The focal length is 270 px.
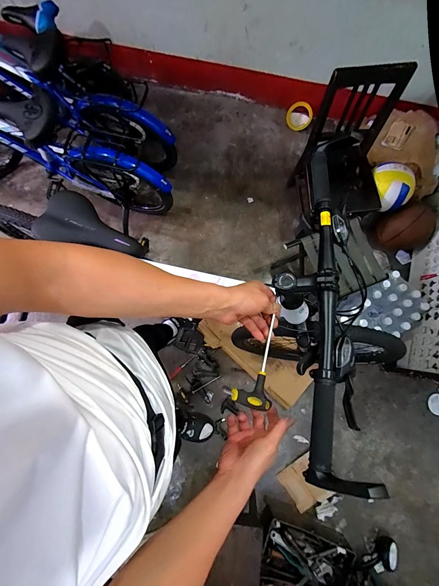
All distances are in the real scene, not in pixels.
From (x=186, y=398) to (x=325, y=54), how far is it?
1725mm

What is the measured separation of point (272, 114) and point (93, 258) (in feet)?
5.472

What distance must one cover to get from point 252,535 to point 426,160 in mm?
1750

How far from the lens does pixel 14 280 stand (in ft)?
0.868

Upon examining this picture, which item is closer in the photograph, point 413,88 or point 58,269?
point 58,269

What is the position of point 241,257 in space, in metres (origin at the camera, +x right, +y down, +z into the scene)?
(0.120, -0.190, 1.444)

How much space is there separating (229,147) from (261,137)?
0.198 meters

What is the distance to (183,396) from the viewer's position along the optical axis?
1.311 metres

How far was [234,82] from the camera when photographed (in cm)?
151.4

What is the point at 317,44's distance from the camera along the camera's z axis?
1.206 metres

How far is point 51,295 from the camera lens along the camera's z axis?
0.295 m

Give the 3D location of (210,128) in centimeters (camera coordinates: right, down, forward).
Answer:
(-5.2, -97.5, 159.9)

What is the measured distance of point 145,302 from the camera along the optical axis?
36.3 cm

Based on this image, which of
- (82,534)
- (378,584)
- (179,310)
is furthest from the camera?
(378,584)

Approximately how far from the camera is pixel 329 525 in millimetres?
1190

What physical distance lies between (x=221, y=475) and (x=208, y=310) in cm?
25.9

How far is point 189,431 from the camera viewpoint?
4.058 feet

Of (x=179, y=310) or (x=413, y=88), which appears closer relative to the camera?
(x=179, y=310)

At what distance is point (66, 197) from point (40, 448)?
648mm

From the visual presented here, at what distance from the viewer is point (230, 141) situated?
1551 mm

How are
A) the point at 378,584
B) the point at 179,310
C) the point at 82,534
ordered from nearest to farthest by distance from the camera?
the point at 82,534 < the point at 179,310 < the point at 378,584

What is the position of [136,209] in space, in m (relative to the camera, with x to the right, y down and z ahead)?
(-0.445, -0.449, 1.455)
